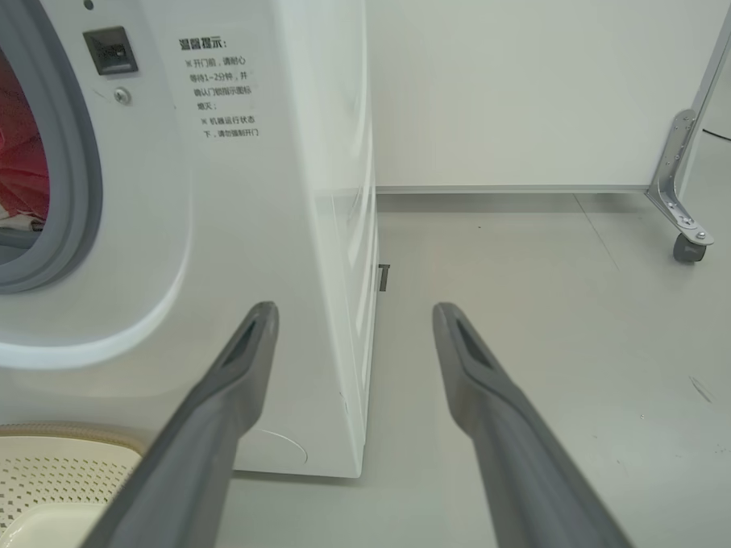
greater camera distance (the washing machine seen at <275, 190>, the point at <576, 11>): point at <576, 11>
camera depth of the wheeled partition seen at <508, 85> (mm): 685
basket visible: yes
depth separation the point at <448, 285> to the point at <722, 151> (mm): 355
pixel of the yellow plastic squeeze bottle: can't see any yellow plastic squeeze bottle
